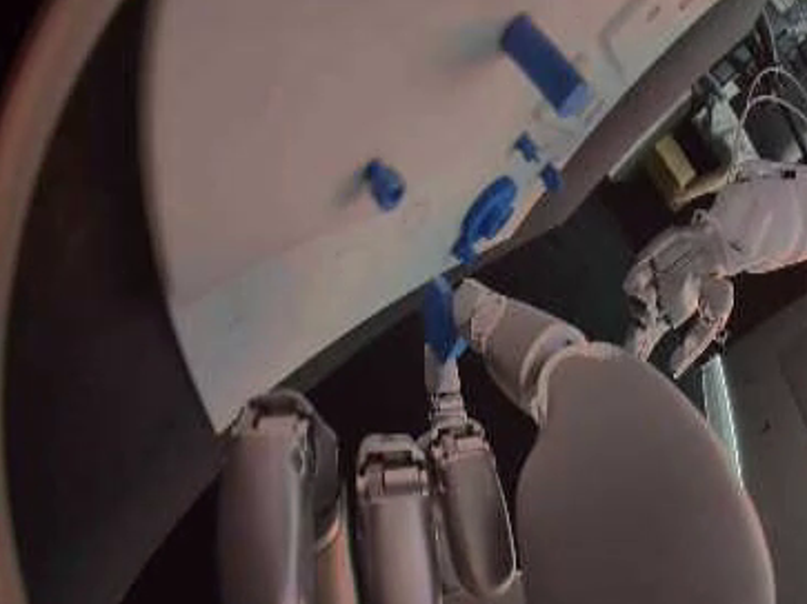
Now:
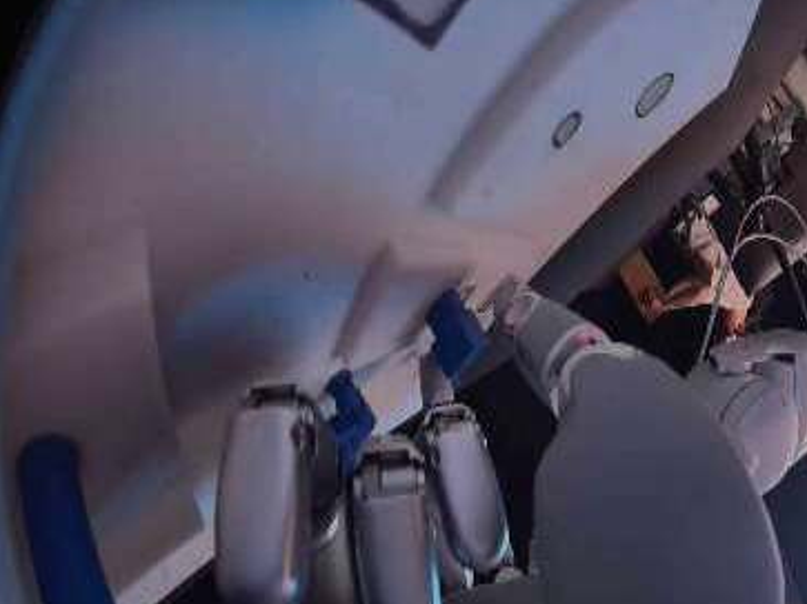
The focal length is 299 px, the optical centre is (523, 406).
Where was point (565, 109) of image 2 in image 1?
[651, 6]
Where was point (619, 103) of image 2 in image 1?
[670, 3]
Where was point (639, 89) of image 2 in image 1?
out of view
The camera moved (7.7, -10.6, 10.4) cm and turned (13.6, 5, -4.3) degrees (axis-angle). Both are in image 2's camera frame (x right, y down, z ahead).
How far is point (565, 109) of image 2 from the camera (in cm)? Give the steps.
Same point in image 1: (651, 6)
Lens distortion: too large to triangulate
Estimated depth ≈ 7.5 cm
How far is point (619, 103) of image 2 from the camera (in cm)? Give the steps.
Same point in image 1: (670, 3)
Lens distortion: too large to triangulate
Estimated depth ≈ 8.6 cm
